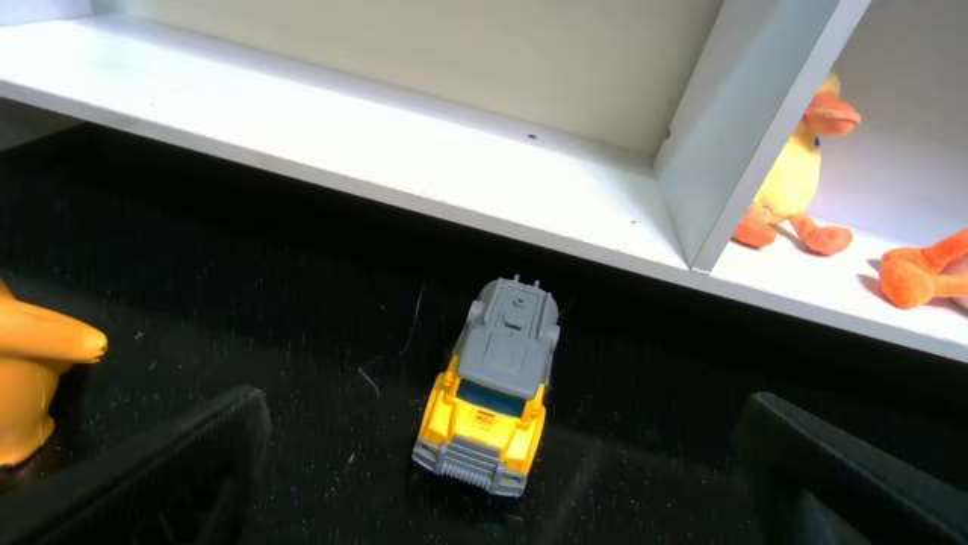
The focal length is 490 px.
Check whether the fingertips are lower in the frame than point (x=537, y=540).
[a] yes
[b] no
[b] no
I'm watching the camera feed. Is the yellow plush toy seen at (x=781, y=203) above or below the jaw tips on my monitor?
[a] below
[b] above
[b] above
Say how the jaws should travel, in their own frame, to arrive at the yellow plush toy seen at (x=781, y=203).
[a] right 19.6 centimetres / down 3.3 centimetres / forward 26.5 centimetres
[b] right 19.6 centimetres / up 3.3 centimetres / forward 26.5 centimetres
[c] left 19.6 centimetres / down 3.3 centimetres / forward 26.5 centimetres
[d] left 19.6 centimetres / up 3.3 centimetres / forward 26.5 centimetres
[a] right 19.6 centimetres / down 3.3 centimetres / forward 26.5 centimetres
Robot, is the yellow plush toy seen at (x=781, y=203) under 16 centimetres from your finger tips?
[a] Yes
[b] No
[b] No
